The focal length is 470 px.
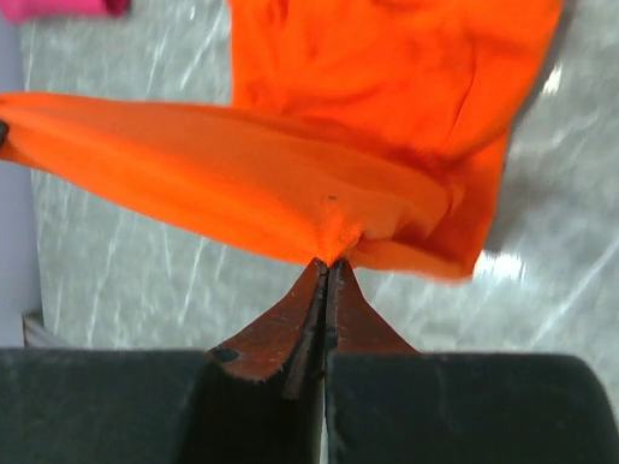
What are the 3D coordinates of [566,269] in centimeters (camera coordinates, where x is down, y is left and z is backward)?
(2.3, -15.4, -27.3)

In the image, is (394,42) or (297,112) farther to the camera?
(297,112)

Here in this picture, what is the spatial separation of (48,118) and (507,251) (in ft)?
0.858

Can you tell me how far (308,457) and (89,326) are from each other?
644mm

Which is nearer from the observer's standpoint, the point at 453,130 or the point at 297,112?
the point at 453,130

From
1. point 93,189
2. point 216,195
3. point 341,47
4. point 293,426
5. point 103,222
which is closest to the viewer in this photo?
point 293,426

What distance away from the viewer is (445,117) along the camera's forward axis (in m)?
0.286

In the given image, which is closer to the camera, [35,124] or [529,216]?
[35,124]

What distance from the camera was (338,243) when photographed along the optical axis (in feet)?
0.456

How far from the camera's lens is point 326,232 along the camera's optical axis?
0.141 metres

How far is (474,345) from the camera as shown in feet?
1.048

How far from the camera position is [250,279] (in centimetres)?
44.0

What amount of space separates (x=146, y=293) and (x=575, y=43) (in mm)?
479

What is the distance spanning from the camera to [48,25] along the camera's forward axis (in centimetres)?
56.1

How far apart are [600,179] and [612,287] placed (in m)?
0.063

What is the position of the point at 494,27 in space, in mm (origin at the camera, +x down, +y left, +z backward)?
(-115, -104, -253)

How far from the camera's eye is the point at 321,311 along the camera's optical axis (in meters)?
0.100

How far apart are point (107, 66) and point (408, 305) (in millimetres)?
402

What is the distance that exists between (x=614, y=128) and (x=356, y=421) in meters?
0.276

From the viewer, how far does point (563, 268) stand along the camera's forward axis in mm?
274

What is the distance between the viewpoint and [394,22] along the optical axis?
0.295 metres

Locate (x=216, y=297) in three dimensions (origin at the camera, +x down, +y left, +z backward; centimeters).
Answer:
(6.4, 9.0, -47.5)

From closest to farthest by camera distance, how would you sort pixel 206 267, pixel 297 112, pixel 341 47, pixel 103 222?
pixel 341 47, pixel 297 112, pixel 206 267, pixel 103 222
